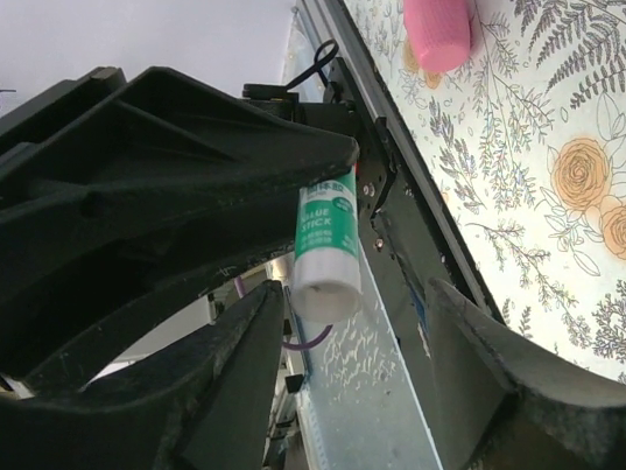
Operator: Tell which is farther away: the spot at pixel (484,173) or the spot at pixel (83,25).
Robot: The spot at pixel (83,25).
Operator: Going by depth from the camera, is the spot at pixel (367,19) the nearer one relative to the spot at pixel (215,253)? (Y/N)
Robot: N.
Operator: How far does the spot at pixel (215,253) sit from the spot at pixel (79,230)?
Robot: 45 millimetres.
Operator: Please report the distance between the lens and the spot at pixel (159,376).
Robot: 79 millimetres.
Operator: What's the depth of the spot at pixel (79,230) in this frame?
Robot: 144 millimetres.
Operator: Calculate the distance from the spot at pixel (484,173) to the spot at pixel (84,153).
Robot: 266 millimetres.
Operator: Is the spot at pixel (84,153) less than 280 millimetres away from where the picture was taken? (Y/N)
Robot: Y.
Operator: What's the distance between the spot at pixel (83,25) and the spot at pixel (367,19)?
Robot: 422 millimetres.
